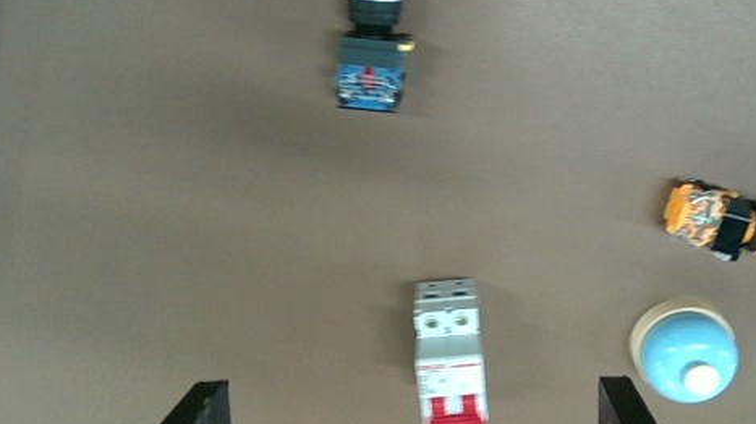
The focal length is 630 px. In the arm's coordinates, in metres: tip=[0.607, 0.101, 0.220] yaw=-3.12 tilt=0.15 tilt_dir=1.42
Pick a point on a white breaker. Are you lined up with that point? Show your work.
White breaker: pixel (445, 316)
Spot straight below the gripper: (442, 164)
Offset right in the picture ≈ 0.001 m
Offset up in the picture ≈ -0.080 m
Picture right, in the arm's axes = (cos(yaw), sin(yaw)) = (cos(-3.12), sin(-3.12)) = (-1.000, -0.022)
Picture up, in the arm's axes = (-sin(yaw), cos(yaw)) = (0.022, -1.000)
Move = offset right × picture right + offset up × picture up = 0.001 × (-1.000, -0.022) + (-0.080) × (0.022, -1.000) = (-0.003, 0.080) m
New position = tip + move = (0.607, 0.101) + (-0.003, 0.080) = (0.604, 0.181) m
Distance to move = √((-0.003)² + 0.080²) = 0.080 m
Lined up (within 0.02 m)? 0.080 ≥ 0.02, so no
